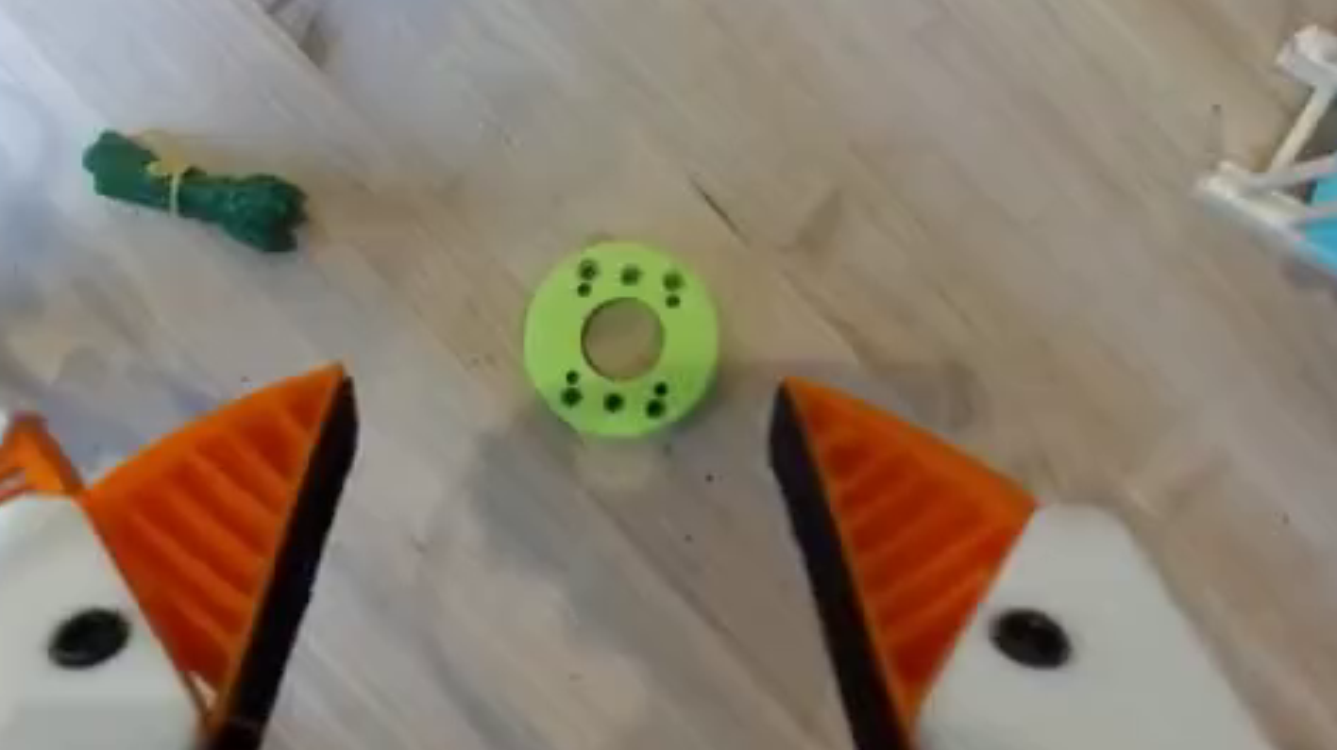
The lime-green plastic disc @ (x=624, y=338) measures 0.09 meters across.
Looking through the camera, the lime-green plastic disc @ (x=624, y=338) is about 0.49 meters away.
